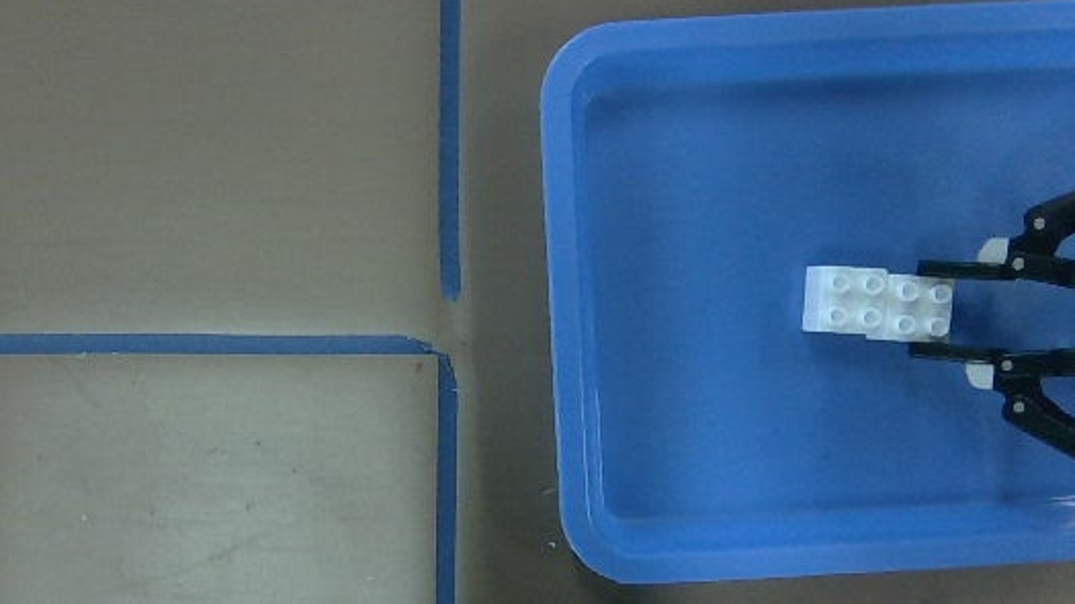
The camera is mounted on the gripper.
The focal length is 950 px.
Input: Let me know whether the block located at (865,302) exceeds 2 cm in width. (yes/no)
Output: yes
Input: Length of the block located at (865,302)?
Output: 7.0 cm
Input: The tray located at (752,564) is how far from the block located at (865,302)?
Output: 13.7 cm
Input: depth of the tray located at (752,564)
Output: 45.5 cm
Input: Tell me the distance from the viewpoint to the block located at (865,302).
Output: 45.7 cm
